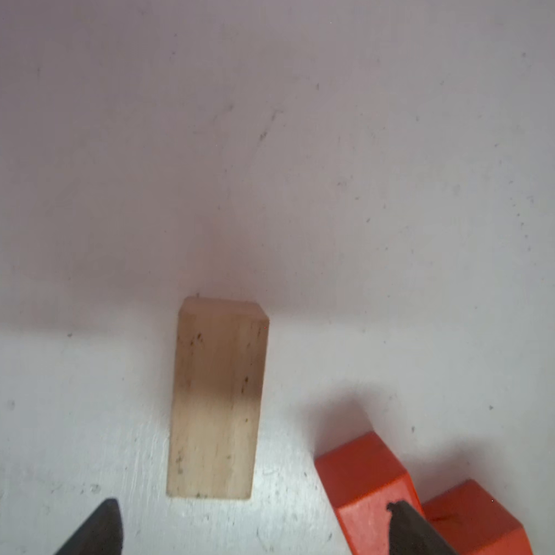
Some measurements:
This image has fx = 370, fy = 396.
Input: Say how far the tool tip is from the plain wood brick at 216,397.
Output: About 3.8 centimetres
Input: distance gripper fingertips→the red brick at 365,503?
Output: About 5.7 centimetres
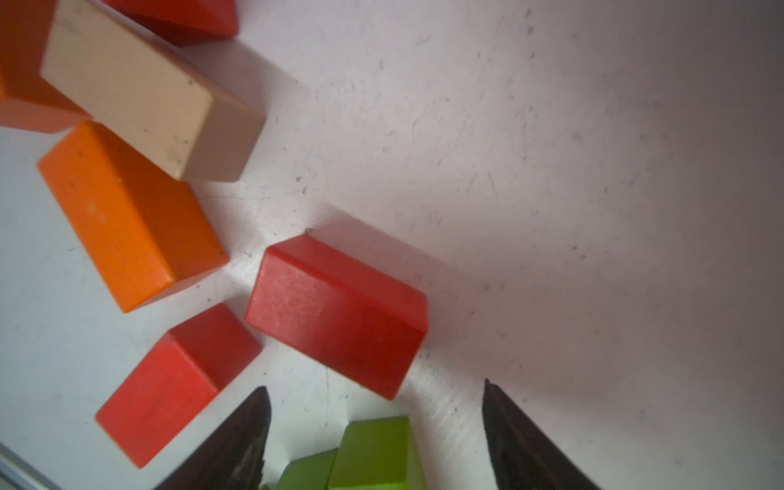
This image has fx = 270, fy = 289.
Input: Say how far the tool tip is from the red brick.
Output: About 3.3 centimetres
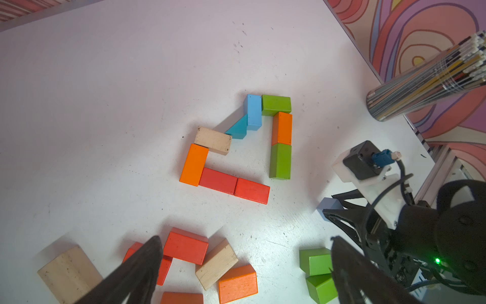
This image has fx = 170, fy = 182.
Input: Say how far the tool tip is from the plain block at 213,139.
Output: About 20.6 centimetres
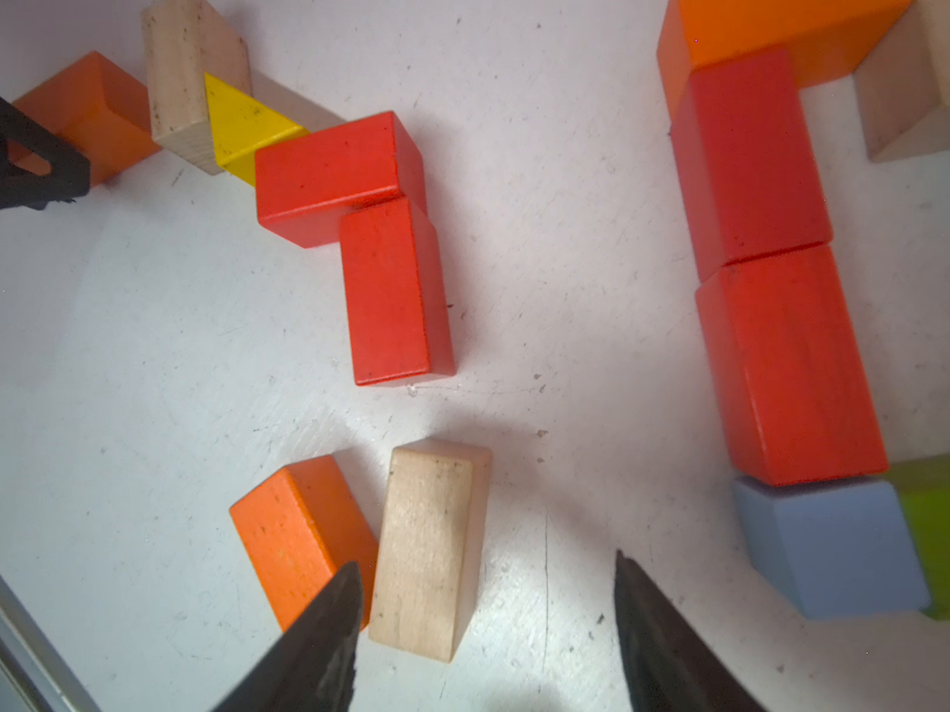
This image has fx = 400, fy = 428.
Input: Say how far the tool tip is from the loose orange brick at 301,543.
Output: About 8.5 centimetres
